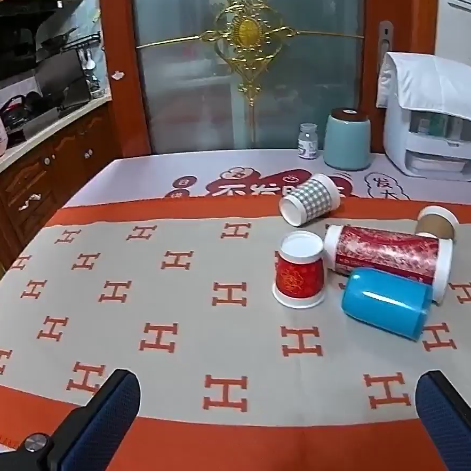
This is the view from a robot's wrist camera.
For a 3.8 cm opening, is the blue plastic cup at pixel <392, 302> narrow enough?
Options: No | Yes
No
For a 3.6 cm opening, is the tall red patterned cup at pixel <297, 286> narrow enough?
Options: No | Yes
No
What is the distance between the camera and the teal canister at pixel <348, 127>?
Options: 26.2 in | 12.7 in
26.2 in
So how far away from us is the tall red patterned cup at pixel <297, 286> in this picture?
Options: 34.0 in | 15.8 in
15.8 in
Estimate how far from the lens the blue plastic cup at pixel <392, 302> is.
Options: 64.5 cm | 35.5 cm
35.5 cm
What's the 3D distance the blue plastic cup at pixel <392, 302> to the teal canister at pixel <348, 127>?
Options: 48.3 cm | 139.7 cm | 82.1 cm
48.3 cm
